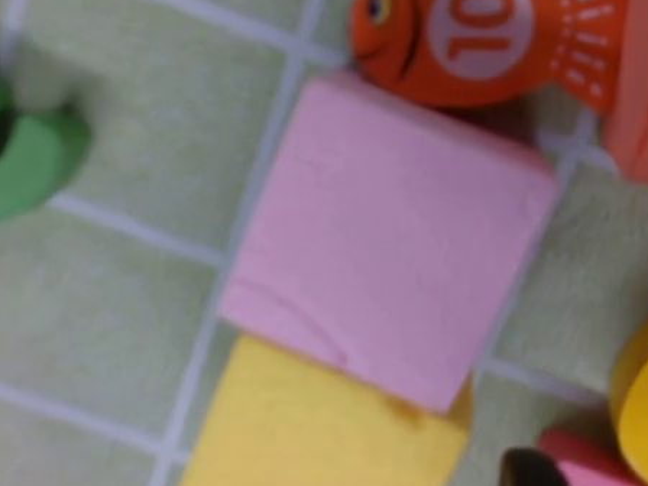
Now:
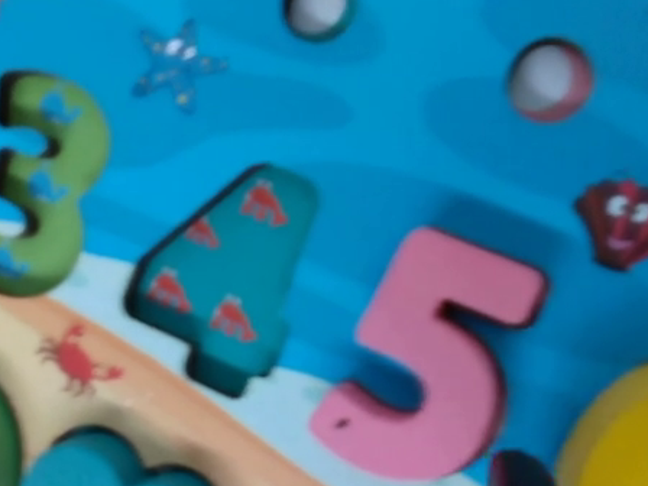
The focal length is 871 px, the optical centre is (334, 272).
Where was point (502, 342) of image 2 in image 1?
out of view
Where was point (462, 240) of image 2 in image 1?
out of view
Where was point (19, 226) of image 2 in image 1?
out of view
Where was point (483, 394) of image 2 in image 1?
out of view
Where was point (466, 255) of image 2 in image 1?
out of view
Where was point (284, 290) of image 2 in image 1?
out of view
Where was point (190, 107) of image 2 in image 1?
out of view
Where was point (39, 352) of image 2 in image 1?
out of view
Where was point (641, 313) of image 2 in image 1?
out of view
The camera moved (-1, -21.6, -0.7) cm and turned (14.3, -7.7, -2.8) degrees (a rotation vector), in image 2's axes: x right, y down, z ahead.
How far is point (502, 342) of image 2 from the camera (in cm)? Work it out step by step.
In image 1: out of view, so can't triangulate
Depth by eye ≈ 15.1 cm
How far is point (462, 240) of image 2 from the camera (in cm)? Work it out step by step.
In image 1: out of view, so can't triangulate
Depth by eye ≈ 14.8 cm
